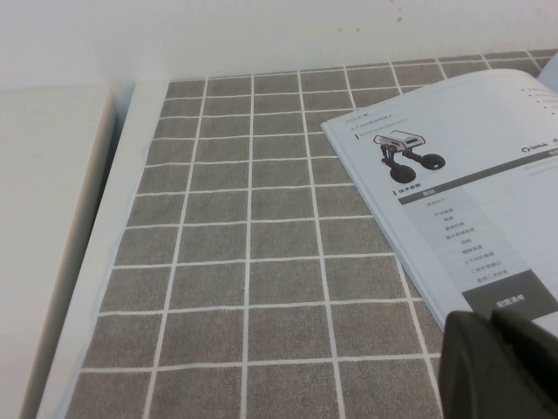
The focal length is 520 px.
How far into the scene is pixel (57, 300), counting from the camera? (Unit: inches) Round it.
About 14 inches.

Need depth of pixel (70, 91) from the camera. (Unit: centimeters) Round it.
About 59 centimeters.

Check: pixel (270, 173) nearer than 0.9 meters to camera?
Yes.

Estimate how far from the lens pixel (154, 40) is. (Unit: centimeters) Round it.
About 56 centimeters.

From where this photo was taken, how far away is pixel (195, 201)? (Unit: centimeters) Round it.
About 42 centimeters.

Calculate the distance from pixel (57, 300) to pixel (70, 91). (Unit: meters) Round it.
About 0.32 meters.

